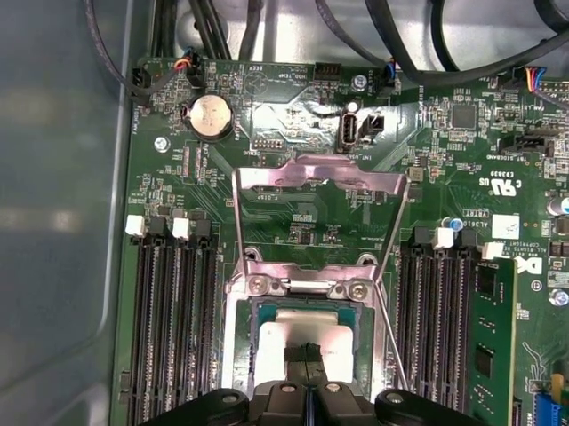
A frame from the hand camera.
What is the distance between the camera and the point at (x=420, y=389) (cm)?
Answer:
Close to 16.4 cm.
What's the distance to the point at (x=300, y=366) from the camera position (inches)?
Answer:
I'd say 5.3 in.
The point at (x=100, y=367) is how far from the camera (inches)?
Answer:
Approximately 6.3 in.
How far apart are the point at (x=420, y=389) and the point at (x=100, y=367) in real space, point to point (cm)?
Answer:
The distance is about 14.9 cm.
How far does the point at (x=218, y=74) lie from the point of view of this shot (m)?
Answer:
Somewhere near 0.173 m.
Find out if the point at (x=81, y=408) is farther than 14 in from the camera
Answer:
No.
